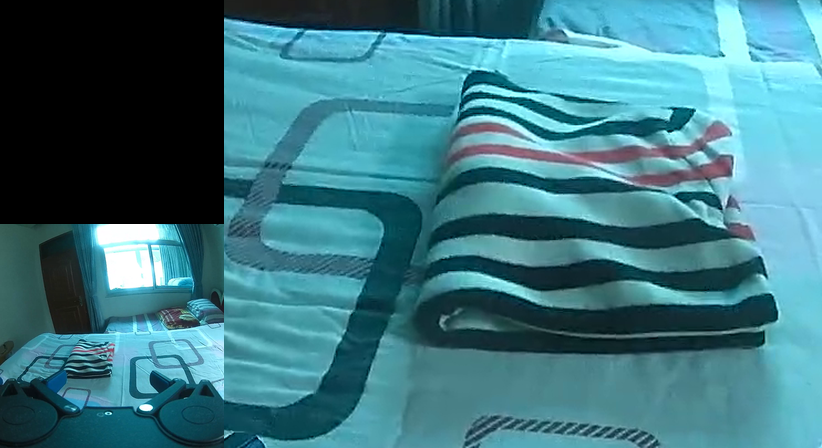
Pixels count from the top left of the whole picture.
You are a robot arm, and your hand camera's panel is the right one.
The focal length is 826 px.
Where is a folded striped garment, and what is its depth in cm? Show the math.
Pixel: (594, 220)
Opposite edges: (435, 201), (764, 261)
Apparent size = √((764 − 435)² + (261 − 201)²) = 334 px
True size ≈ 21.4 cm
Distance = focal length × true size ÷ apparent size = 826 × 21.4 ÷ 334 = 52.9 cm
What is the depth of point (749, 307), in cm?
47.0
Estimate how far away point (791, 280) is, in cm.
52.2
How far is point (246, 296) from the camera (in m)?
0.50
